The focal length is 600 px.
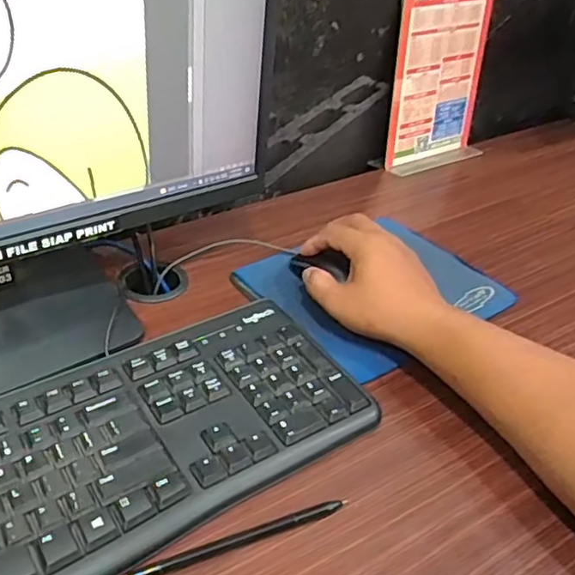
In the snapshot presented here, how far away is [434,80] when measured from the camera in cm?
77.0

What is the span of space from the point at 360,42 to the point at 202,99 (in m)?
0.289

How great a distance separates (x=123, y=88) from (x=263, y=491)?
0.978 feet

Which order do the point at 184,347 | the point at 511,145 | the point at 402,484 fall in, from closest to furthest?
the point at 402,484 → the point at 184,347 → the point at 511,145

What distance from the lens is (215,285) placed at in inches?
22.18

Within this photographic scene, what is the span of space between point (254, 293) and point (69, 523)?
0.274m

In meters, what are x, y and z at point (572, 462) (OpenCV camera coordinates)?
(0.169, 0.105, 0.377)

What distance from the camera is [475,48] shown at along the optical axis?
2.605ft

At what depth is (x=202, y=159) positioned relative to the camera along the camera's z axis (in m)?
0.512

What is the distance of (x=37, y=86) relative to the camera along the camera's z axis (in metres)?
0.394

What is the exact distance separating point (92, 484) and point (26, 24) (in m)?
0.291

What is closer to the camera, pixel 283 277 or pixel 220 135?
pixel 220 135

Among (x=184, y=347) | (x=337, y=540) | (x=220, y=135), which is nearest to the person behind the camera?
(x=337, y=540)

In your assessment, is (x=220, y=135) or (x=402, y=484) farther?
(x=220, y=135)

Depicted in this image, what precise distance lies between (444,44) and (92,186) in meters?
0.499

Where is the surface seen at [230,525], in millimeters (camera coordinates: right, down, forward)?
(-35, 144, 359)

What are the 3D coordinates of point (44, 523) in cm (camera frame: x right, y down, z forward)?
(-14.0, 13.5, 33.2)

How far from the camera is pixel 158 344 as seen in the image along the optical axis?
45.3 centimetres

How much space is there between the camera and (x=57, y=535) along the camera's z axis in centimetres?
32.7

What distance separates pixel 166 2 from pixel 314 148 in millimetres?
341

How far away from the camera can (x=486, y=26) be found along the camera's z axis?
79.3cm

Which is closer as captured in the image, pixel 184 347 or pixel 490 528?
pixel 490 528

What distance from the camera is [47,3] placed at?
0.373 metres
